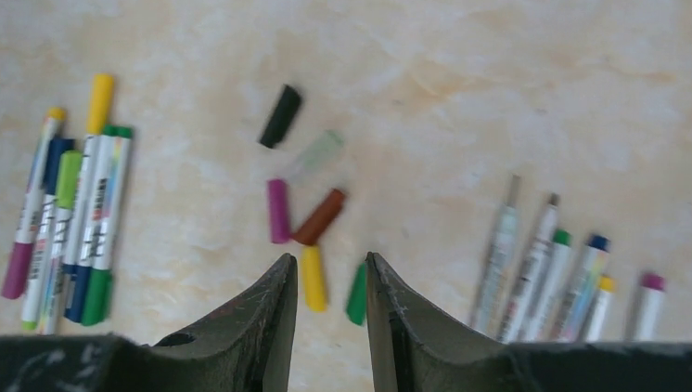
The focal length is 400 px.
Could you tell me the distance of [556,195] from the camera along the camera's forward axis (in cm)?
24.2

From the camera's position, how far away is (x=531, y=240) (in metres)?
0.24

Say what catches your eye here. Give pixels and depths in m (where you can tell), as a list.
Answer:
- yellow cap (313, 278): 0.253 m
- purple cap (277, 210): 0.255 m
- brown cap (324, 215): 0.253 m
- green cap (357, 295)
- pale translucent cap (315, 154): 0.260 m
- black cap (280, 115): 0.256 m

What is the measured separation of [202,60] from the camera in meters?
0.27

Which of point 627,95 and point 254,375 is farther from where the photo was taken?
point 627,95

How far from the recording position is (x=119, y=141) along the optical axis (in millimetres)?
272

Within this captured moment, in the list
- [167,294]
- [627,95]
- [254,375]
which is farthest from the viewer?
[167,294]

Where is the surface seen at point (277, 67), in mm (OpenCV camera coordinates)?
(-45, -85, 267)

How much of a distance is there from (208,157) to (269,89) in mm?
62

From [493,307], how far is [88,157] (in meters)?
0.29

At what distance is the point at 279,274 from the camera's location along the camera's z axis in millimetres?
117

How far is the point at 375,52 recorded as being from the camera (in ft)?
0.85

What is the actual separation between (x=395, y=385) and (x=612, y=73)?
24.7 cm

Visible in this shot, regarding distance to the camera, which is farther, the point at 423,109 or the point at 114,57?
the point at 114,57

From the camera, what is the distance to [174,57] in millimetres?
277

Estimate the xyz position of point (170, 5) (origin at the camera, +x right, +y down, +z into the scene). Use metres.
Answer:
(-0.122, -0.132, 0.278)

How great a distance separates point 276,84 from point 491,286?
18.6cm

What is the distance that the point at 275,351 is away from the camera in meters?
0.09
